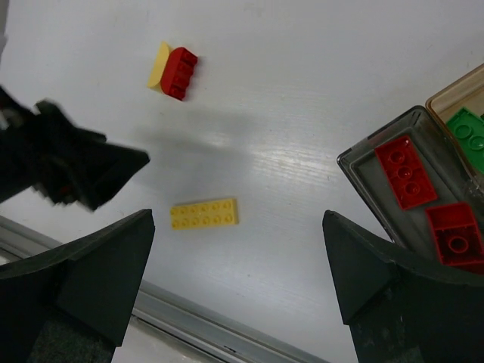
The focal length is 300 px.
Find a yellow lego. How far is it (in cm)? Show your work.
Location: (215, 213)
Opposite edges: (202, 202), (205, 227)
Span in the image = sqrt((205 - 202)^2 + (227 - 202)^2) = 25 px
Physical span ≈ 3.1 cm
Distance = focal length * physical span / span in the image = 300 * 3.1 / 25 = 37.2 cm
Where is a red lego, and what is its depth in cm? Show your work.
Location: (407, 177)
Opposite edges: (391, 141), (420, 204)
Span in the image = sqrt((420 - 391)^2 + (204 - 141)^2) = 69 px
Physical span ≈ 6.3 cm
Distance = focal length * physical span / span in the image = 300 * 6.3 / 69 = 27.4 cm
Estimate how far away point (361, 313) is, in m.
0.099
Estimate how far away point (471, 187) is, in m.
0.238
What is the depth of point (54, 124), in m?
0.223
